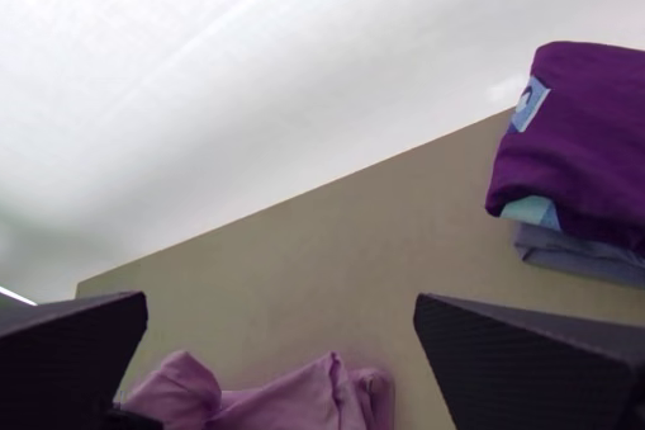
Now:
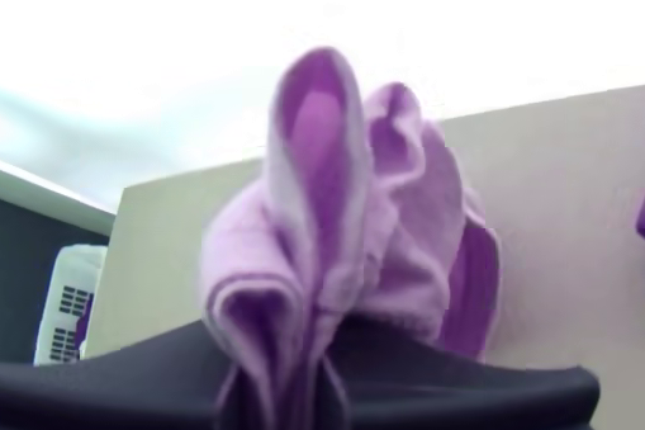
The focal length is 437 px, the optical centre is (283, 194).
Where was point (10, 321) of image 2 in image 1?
out of view
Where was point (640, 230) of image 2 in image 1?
[488, 210]
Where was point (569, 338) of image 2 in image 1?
hidden
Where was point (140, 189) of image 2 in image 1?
[93, 281]
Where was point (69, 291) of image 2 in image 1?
hidden
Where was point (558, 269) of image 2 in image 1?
[441, 260]
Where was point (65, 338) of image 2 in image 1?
out of view
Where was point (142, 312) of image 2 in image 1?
hidden
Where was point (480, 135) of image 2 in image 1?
[369, 181]
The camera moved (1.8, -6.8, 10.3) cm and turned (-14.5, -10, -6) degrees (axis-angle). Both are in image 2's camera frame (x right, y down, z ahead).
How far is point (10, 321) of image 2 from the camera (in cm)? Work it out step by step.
In image 1: out of view, so can't triangulate
Depth ≈ 143.9 cm
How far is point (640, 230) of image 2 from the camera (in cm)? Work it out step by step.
In image 1: (488, 210)
Lens distortion: too large to triangulate
Depth ≈ 19.1 cm
